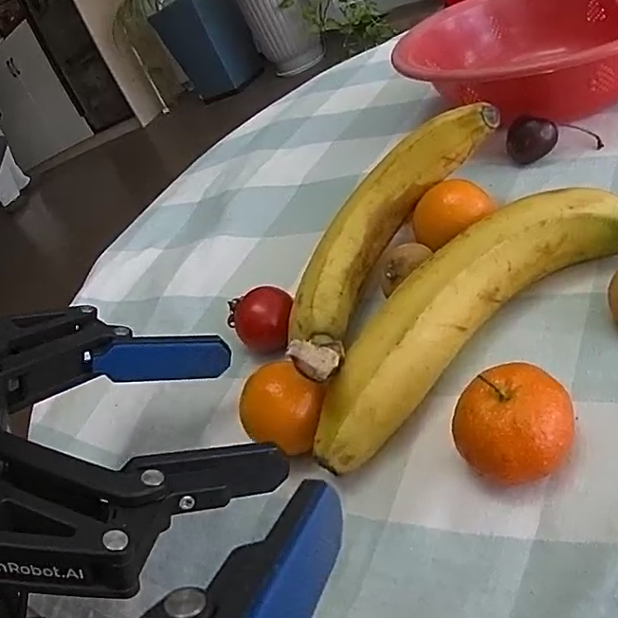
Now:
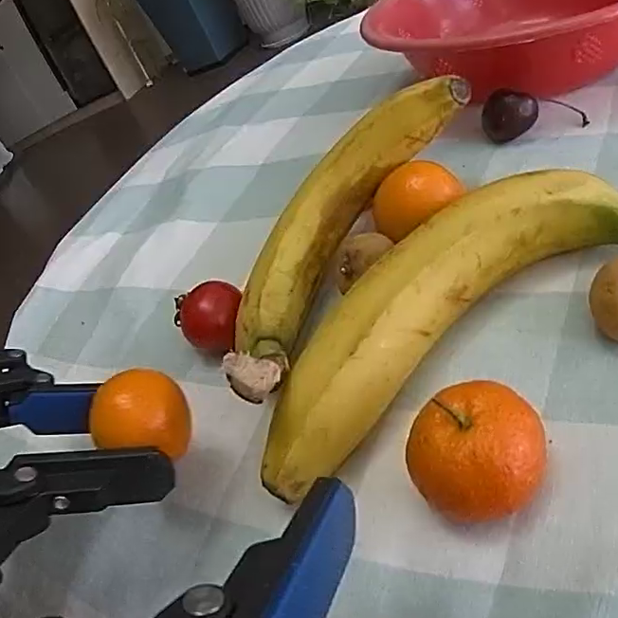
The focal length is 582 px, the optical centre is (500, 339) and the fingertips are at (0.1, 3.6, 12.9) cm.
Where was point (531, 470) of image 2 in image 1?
[562, 436]
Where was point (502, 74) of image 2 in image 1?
[525, 102]
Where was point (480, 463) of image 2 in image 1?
[519, 428]
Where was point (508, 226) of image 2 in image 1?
[535, 236]
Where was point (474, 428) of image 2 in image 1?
[513, 400]
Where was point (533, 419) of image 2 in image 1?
[563, 394]
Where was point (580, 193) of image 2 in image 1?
[598, 208]
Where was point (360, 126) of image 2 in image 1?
[400, 148]
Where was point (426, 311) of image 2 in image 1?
[462, 309]
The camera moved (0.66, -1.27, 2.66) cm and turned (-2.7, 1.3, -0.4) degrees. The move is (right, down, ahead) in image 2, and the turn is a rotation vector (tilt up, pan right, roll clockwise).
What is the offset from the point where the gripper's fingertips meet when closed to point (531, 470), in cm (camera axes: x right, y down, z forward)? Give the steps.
In image 1: (562, 436)
Lens distortion: small
With the camera's turn undone = (562, 436) rotated by (2.7, -1.3, 0.4) degrees = (548, 408)
Disparity in y = 408 - 470 = -62 px
Pixels from centre = 408 - 339 = 69 px
Depth = (focal length · move down - pixels from centre · move ahead) / disparity = (582 · (-1.27) - 69 · 2.66) / (-62) = (-739.14 - 183.54) / (-62) = -922.68 / (-62) = 14.9 cm
Right of the camera = (x - centre x) · depth / focal length = (531 - 500) · 14.9 / 582 = 0.8 cm
Down from the camera = (y - centre y) · depth / focal length = (470 - 339) · 14.9 / 582 = 3.4 cm
From the fingertips = (right, down, depth) - fingertips = (0.8, 3.4, 14.9) - (0.1, 3.6, 12.9) = (0.7, -0.2, 2.0) cm
Would the fingertips close on that exact spot? no
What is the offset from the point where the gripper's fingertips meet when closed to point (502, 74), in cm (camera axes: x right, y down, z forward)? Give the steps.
In image 1: (525, 102)
Lens distortion: too large to triangulate
Depth ≈ 27.0 cm
Right of the camera ≈ 0.1 cm
Down from the camera ≈ -13.3 cm
From the fingertips = (right, down, depth) - fingertips = (0.1, -13.3, 27.0) - (0.1, 3.6, 12.9) = (0.0, -16.9, 14.1) cm
Would the fingertips close on that exact spot? no
